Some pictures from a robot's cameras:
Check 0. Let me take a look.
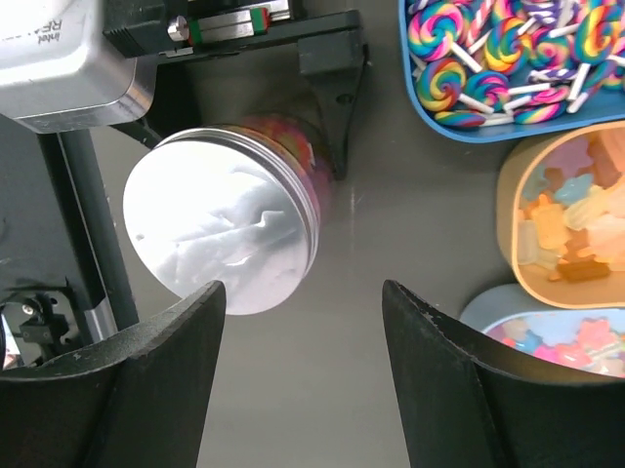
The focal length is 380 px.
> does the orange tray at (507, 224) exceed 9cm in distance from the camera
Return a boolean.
True
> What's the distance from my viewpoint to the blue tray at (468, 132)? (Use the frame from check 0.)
20.3cm.
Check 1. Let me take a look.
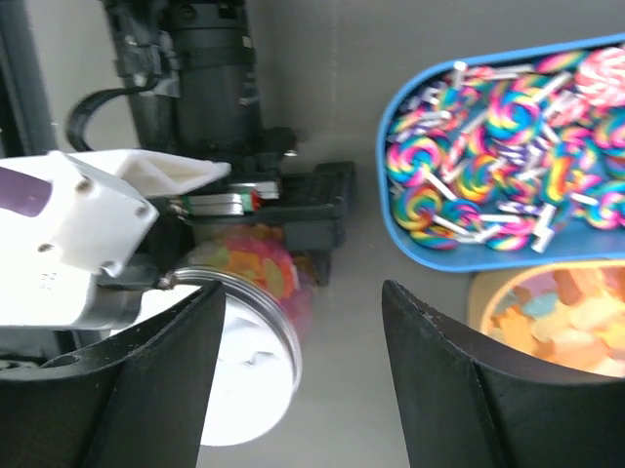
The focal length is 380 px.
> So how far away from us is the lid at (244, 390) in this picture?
16.4cm.
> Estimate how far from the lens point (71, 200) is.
6.9cm.
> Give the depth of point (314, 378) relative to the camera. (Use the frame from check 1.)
28.6cm.
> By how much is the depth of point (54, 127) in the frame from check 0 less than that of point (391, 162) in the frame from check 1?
9.8cm.
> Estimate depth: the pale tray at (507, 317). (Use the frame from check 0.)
22.5cm.
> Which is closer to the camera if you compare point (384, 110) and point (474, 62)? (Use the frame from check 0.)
Point (474, 62).
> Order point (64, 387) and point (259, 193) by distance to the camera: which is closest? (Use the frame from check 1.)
Point (64, 387).
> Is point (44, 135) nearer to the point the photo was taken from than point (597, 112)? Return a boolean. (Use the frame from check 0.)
False
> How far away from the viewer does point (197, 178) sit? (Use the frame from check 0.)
14.7cm.
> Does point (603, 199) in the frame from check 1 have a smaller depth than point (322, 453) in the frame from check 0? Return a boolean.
True
